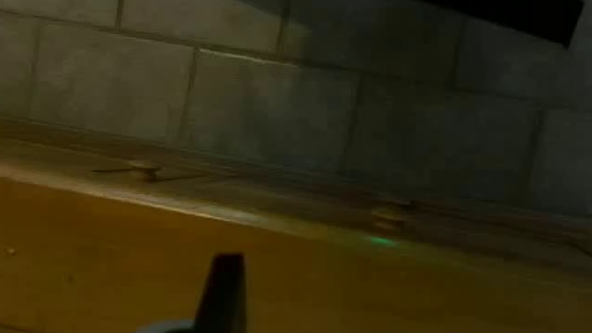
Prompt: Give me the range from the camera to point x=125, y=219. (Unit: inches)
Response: 13.9 inches

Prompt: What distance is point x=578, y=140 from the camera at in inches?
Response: 29.0 inches

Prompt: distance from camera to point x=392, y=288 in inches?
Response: 13.0 inches

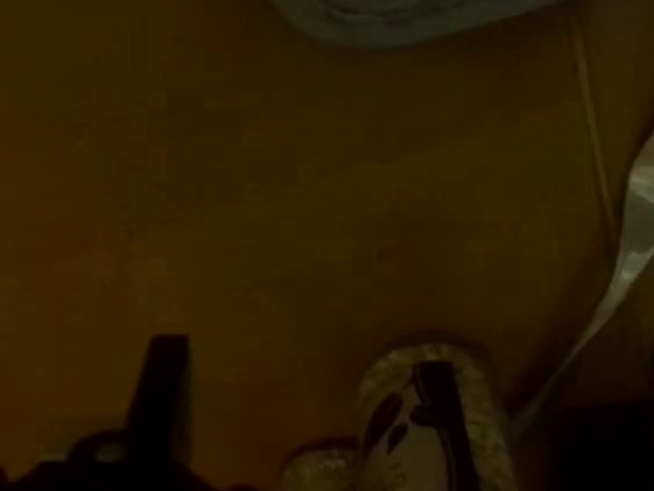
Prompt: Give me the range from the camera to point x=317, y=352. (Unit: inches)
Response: 10.3 inches

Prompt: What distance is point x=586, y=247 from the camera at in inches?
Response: 9.6 inches

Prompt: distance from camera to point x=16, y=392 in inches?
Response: 10.5 inches

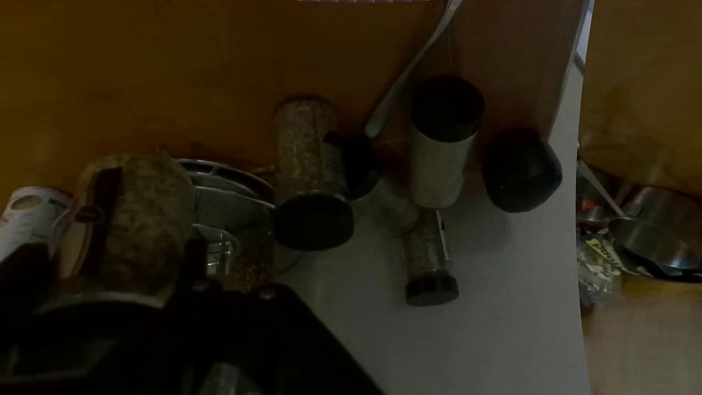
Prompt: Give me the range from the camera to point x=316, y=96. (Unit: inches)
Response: 7.0 inches

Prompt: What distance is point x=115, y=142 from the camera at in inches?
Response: 7.6 inches

